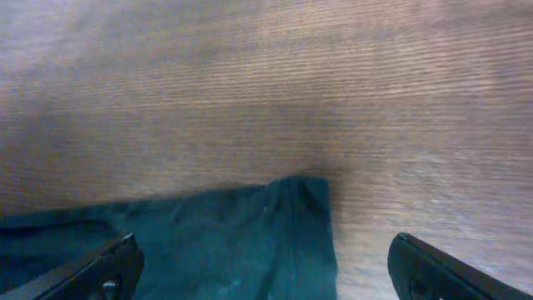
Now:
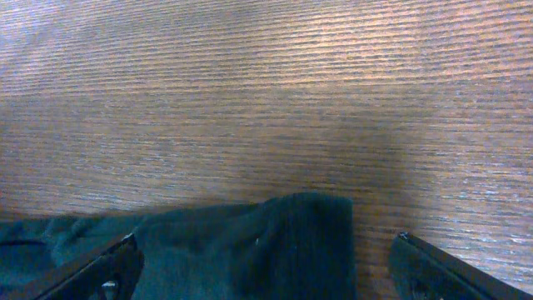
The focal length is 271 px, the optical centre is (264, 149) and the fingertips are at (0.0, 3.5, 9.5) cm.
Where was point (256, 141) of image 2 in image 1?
[261, 141]
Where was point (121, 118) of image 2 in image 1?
[158, 128]
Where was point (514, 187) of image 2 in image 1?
[435, 167]
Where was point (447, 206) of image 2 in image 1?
[392, 181]
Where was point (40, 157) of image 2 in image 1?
[95, 159]
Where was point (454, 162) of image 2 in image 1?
[397, 151]
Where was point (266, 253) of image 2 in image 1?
[271, 217]
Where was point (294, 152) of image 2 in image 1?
[288, 149]
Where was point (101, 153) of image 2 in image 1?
[144, 154]
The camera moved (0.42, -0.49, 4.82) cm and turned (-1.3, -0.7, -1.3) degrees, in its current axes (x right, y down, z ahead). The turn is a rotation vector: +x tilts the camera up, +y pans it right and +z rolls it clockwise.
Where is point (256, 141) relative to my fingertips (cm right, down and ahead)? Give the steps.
In image 1: (261, 141)
Lens distortion: small
With the camera's turn undone = (261, 141) rotated by (1.3, 0.7, 1.3) degrees = (265, 135)
Shift in x = 265 - 256 = 9 px, too small to triangulate
Depth by eye ≈ 12.2 cm
Right of the camera = (x - centre x) · depth / focal length = (256 - 264) · 12.2 / 271 = -0.4 cm
Down from the camera = (y - centre y) · depth / focal length = (141 - 149) · 12.2 / 271 = -0.4 cm
Offset = (right, down, depth) - fingertips = (-0.4, -0.4, 12.2) - (0.0, 3.5, 9.5) = (-0.4, -3.9, 2.7) cm
Between the fingers? no
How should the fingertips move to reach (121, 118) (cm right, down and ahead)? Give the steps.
In image 1: (158, 128)
Lens distortion: small
With the camera's turn undone = (158, 128) rotated by (1.3, 0.7, 1.3) degrees = (162, 120)
Shift in x = 162 - 121 = 41 px
Pixels from centre = 162 - 264 = -102 px
Depth = (focal length · move right - pixels from centre · move ahead) / shift = (271 · 0.42 - (-102) · 4.82) / 41 = (113.82 - (-491.64)) / 41 = 605.46 / 41 = 14.8 cm
Right of the camera = (x - centre x) · depth / focal length = (121 - 264) · 14.8 / 271 = -7.8 cm
Down from the camera = (y - centre y) · depth / focal length = (118 - 149) · 14.8 / 271 = -1.7 cm
Offset = (right, down, depth) - fingertips = (-7.8, -1.7, 14.8) - (0.0, 3.5, 9.5) = (-7.8, -5.2, 5.3) cm
Between the fingers? no
